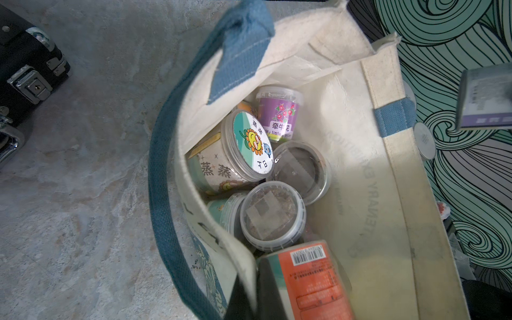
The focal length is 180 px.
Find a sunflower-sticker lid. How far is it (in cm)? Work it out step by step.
Location: (253, 141)
Edge pixels: (239, 113), (267, 173)
Span in the image = sqrt((267 - 239)**2 + (173 - 113)**2) = 66 px
Real span ~ 7.5 cm
Depth = focal length * real span / span in the image = 180 * 7.5 / 66 = 20.5 cm
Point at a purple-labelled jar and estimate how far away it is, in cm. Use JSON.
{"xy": [280, 101], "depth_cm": 24.3}
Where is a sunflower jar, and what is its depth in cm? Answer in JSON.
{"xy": [232, 157], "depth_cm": 20.3}
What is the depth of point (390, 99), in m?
0.210
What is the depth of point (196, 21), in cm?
34.5
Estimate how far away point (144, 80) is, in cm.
28.4
